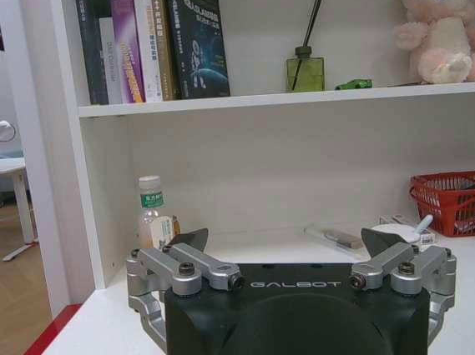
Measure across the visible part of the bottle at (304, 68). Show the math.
Real size ≈ 8.8 cm
Edge pixels: (287, 69), (324, 68)
Size in pixels = √((324 − 287)² + (69 − 68)²) = 37 px
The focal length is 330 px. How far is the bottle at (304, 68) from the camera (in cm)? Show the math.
Distance from the camera = focal length × real size / size in pixels = 330 × 8.8 / 37 = 78.5 cm
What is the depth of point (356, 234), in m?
0.81
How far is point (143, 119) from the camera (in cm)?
81.4
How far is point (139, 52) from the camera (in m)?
0.63
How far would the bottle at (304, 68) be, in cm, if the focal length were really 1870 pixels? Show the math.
Distance from the camera = focal length × real size / size in pixels = 1870 × 8.8 / 37 = 444.8 cm
